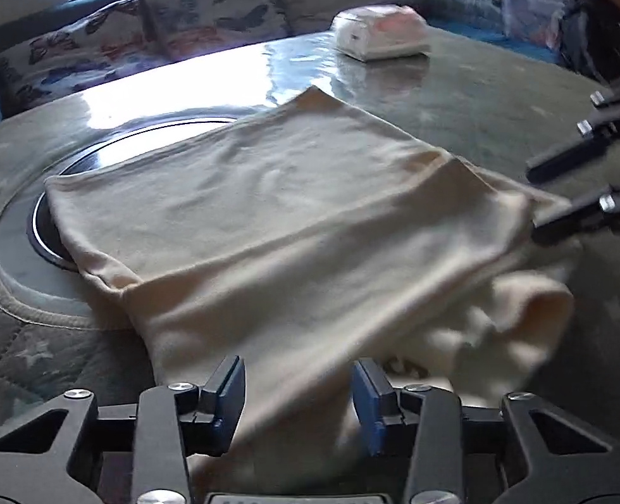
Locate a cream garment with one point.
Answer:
(297, 214)

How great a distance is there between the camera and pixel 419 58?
0.611m

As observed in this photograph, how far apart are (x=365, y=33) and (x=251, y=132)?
0.274 m

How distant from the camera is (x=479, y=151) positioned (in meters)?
0.378

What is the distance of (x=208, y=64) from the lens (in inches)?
24.50

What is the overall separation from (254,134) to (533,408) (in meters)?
0.367

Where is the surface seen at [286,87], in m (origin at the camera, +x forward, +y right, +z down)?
(0.519, -0.026, -0.190)

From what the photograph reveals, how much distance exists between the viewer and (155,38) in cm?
170.0

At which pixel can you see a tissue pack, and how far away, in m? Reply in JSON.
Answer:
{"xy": [382, 33], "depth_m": 0.585}

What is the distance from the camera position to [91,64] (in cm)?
152.8

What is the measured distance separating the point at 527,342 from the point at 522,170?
20.1cm

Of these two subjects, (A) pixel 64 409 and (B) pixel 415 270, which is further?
(B) pixel 415 270

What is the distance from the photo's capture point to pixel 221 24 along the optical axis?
1.795m

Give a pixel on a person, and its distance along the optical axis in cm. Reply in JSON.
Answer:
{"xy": [610, 18], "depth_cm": 120.9}

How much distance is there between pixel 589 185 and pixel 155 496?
383mm

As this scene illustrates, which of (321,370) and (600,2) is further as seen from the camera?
(600,2)

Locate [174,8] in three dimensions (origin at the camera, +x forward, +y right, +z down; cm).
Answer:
(168.8, -54.8, -99.9)

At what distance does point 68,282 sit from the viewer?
270 mm

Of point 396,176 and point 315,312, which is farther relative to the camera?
point 396,176

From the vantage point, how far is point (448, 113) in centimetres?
44.5
